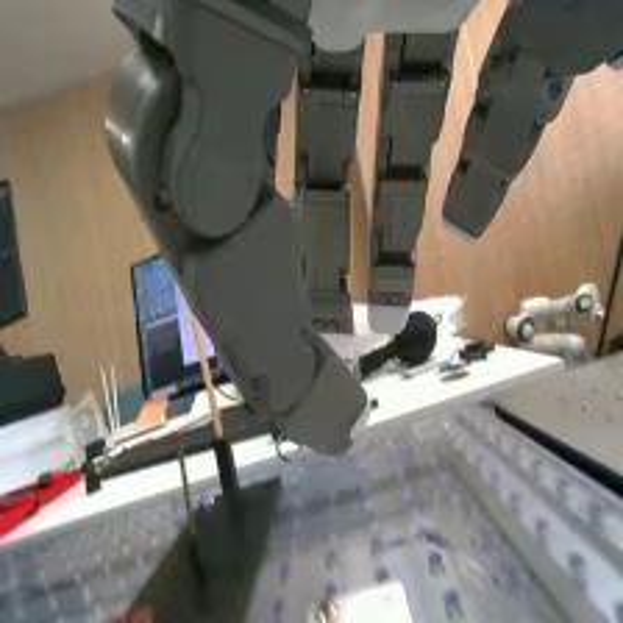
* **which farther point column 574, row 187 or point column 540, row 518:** point column 574, row 187
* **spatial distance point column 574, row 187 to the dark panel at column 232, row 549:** 3.139 m
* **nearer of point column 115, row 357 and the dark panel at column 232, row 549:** the dark panel at column 232, row 549
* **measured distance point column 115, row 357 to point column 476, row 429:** 3.035 m
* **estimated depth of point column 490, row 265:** 2.512 m
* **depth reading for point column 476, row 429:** 0.293 m
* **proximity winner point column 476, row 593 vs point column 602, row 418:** point column 476, row 593
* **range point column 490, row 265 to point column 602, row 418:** 2.477 m
